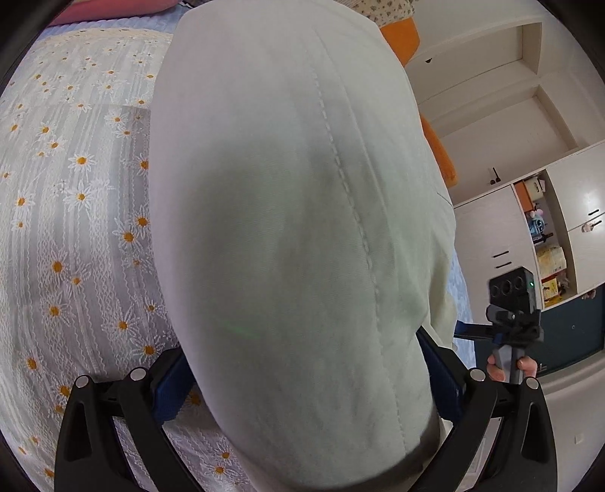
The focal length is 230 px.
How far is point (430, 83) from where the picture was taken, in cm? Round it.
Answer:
About 118 centimetres
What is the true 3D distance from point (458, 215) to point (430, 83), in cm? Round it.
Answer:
About 107 centimetres
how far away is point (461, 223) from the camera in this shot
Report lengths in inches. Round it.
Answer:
About 59 inches
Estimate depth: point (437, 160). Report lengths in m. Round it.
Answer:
About 0.64 metres
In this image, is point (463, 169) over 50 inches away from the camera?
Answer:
Yes
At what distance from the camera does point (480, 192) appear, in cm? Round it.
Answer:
About 156 centimetres
